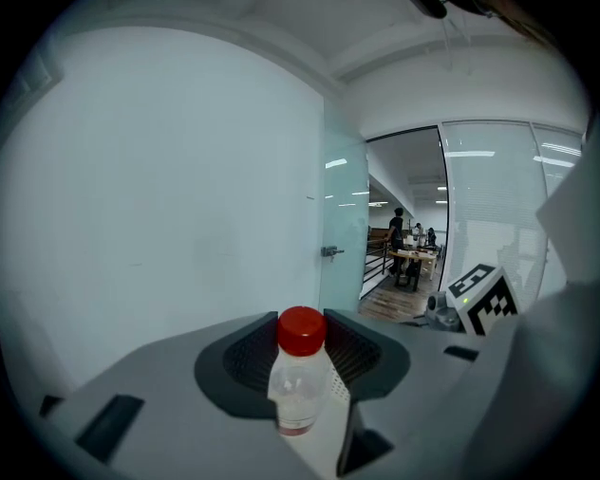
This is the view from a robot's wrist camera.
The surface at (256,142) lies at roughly seventy-four centimetres from the camera.
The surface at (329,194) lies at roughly one hundred twelve centimetres from the camera.
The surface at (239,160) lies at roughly sixty-nine centimetres from the camera.
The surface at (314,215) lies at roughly one hundred twelve centimetres from the camera.
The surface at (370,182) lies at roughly two hundred fifty-three centimetres from the camera.
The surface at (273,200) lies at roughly eighty-seven centimetres from the camera.
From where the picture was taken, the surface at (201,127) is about fifty-three centimetres away.
